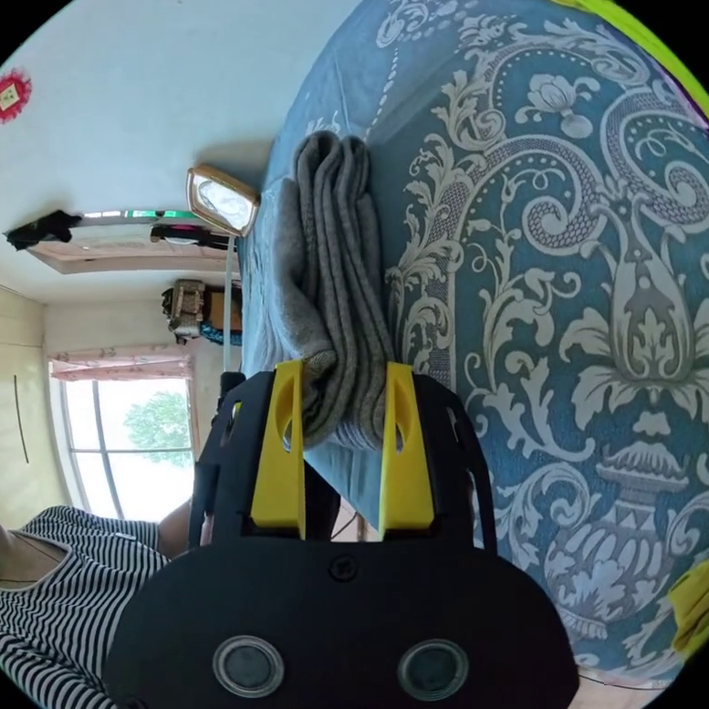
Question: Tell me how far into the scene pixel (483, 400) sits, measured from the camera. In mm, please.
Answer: 161 mm.

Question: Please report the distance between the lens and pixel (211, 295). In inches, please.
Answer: 110.0 in, roughly.

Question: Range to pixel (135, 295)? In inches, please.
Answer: About 105.2 in from the camera.

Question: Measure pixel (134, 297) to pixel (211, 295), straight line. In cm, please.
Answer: Looks like 130.7 cm.

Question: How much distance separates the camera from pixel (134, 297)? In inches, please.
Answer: Estimated at 106.9 in.

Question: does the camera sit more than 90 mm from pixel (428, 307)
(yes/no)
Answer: Yes

